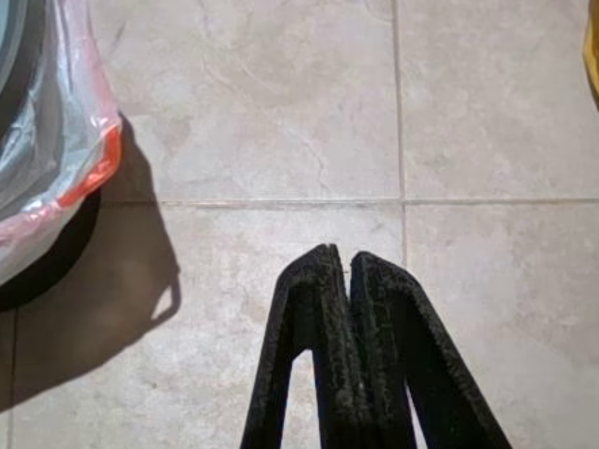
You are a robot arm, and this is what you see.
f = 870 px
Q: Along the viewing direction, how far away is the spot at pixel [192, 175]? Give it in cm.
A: approximately 70.6 cm
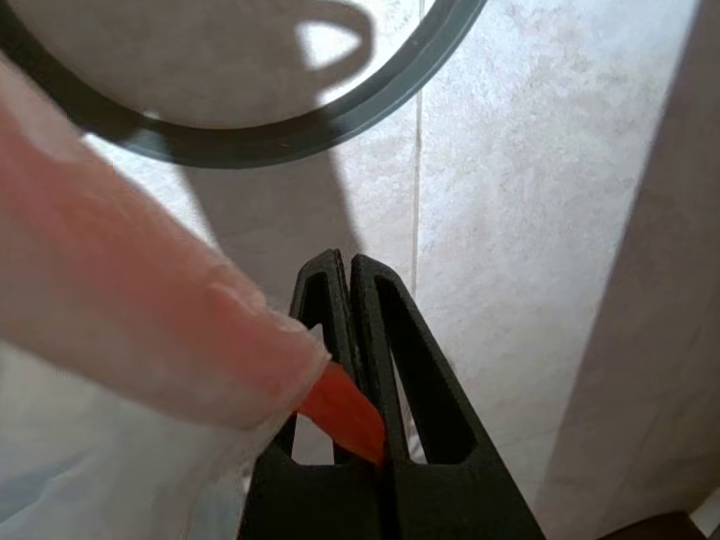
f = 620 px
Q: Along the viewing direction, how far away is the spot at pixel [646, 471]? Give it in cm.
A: approximately 81.8 cm
